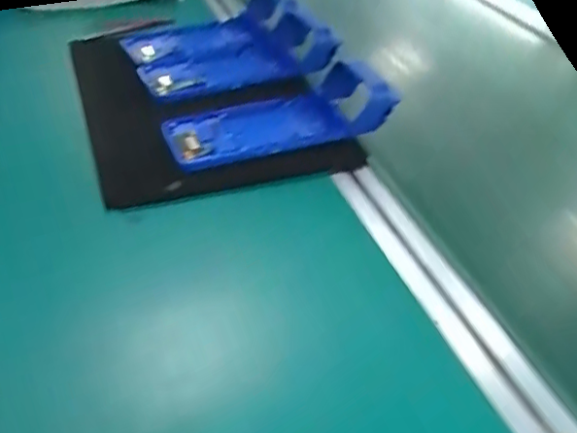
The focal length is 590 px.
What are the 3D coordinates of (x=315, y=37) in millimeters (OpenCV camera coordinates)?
(32, -212, 703)

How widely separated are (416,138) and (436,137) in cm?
4.4

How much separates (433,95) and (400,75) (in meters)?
0.08

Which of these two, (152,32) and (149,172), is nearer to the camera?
(152,32)

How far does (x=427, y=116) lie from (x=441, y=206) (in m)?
0.14

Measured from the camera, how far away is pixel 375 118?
579 mm

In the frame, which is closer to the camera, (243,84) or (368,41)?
(243,84)

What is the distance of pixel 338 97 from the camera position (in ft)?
2.01

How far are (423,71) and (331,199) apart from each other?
1.222 feet

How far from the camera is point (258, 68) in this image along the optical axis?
69.9 cm

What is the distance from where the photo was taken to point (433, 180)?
93.3 cm

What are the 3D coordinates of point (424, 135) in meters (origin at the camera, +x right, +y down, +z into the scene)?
(0.208, -0.124, 0.907)

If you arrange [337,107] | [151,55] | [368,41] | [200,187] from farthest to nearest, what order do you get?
[368,41], [151,55], [337,107], [200,187]

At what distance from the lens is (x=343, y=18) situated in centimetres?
79.2

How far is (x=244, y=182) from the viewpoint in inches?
21.84

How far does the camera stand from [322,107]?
2.000ft

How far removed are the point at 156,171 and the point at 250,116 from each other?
0.45 m

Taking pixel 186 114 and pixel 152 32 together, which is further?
pixel 152 32

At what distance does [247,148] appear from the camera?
0.55 m

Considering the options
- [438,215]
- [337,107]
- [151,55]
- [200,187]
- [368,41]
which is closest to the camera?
[200,187]

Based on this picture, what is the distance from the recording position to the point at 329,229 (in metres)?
0.62

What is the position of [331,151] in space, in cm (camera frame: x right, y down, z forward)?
(4.3, -6.4, 58.6)

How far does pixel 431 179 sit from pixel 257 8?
371 mm
